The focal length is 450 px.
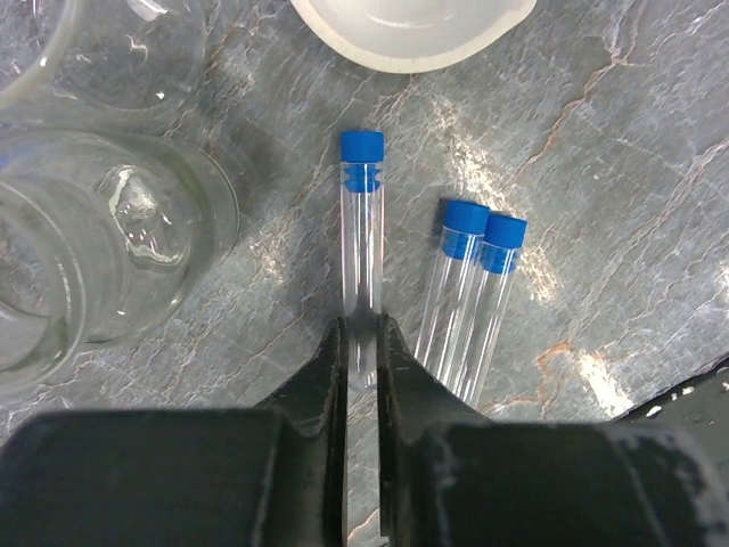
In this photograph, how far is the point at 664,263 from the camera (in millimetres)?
152

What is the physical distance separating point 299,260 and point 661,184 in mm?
121

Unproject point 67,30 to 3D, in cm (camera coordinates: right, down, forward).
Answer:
(-8.5, -6.9, 12.4)

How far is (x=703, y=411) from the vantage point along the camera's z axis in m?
0.169

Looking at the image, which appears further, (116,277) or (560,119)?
(560,119)

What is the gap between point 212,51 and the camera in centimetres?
12.7

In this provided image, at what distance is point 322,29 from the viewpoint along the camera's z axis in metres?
0.106

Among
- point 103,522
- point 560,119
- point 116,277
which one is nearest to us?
point 103,522

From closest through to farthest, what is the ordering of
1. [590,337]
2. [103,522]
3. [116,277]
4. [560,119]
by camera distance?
[103,522] → [116,277] → [560,119] → [590,337]

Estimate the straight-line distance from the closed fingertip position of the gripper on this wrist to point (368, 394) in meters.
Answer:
0.026

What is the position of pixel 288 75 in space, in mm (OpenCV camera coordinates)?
(-24, -58, 130)

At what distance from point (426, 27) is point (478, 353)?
0.338 ft

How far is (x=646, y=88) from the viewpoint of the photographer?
0.136 m

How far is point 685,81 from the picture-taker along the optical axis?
136 millimetres

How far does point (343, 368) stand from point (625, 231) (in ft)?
0.352

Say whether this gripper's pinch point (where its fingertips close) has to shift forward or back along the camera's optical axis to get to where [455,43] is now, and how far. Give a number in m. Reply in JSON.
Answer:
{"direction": "back", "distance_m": 0.039}

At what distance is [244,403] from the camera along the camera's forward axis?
0.159m

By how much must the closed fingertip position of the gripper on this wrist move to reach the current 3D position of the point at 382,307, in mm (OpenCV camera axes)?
(5, -8, 1)

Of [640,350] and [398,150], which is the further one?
[640,350]

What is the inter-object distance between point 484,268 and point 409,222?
0.092 ft

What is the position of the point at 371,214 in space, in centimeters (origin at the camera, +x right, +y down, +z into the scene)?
(0.0, -1.8, 13.4)

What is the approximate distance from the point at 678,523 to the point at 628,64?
14.4 cm

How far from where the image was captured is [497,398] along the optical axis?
16.3 centimetres

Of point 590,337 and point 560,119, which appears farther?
point 590,337

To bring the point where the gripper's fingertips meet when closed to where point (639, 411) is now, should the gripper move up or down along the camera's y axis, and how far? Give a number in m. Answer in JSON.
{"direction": "down", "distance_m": 0.033}

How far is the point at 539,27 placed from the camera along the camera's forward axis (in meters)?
0.130

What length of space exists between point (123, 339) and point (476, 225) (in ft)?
0.391
